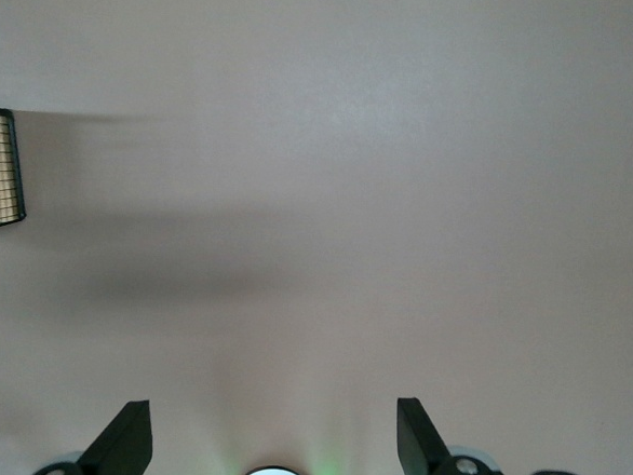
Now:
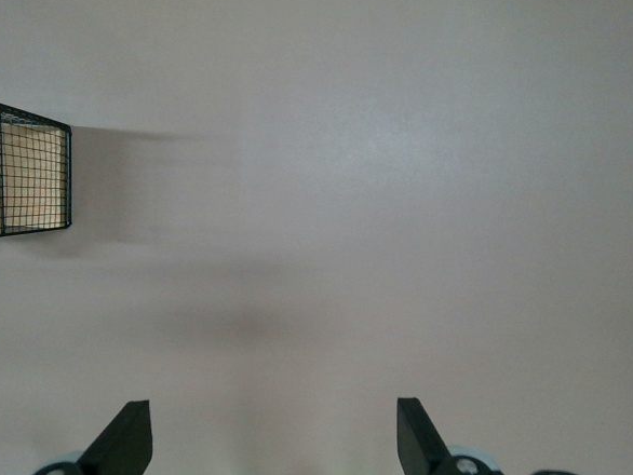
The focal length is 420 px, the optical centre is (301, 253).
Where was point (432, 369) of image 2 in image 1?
[404, 341]
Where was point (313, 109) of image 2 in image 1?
[273, 83]
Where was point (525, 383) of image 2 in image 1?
[493, 349]
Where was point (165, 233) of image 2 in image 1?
[127, 221]
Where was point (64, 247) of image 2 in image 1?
[21, 240]
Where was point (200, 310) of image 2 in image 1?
[170, 296]
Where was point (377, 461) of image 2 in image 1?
[354, 429]
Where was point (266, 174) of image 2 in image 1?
[227, 154]
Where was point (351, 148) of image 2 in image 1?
[314, 123]
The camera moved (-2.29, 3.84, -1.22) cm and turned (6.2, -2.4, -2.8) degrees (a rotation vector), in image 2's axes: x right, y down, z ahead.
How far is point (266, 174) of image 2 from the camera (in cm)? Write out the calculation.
In image 1: (227, 154)
Lens distortion: small
Corrected for the turn = (227, 154) rotated by (-6.2, 2.4, 2.8) degrees = (250, 198)
Disparity in y = 198 − 174 = 24 px
Pixels from centre = 198 − 253 = -55 px
Depth = (focal length × move down − pixels from centre × move ahead) / disparity = (420 × 3.84 − (-55) × (-1.22)) / 24 = (1612.8 − 67.1) / 24 = 1545.7 / 24 = 64.4 cm
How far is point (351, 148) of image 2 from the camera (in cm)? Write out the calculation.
In image 1: (314, 123)
Lens distortion: small
Corrected for the turn = (314, 123) rotated by (-6.2, 2.4, 2.8) degrees = (336, 172)
Disparity in y = 172 − 148 = 24 px
Pixels from centre = 172 − 253 = -81 px
Depth = (focal length × move down − pixels from centre × move ahead) / disparity = (420 × 3.84 − (-81) × (-1.22)) / 24 = (1612.8 − 98.82) / 24 = 1513.98 / 24 = 63.1 cm
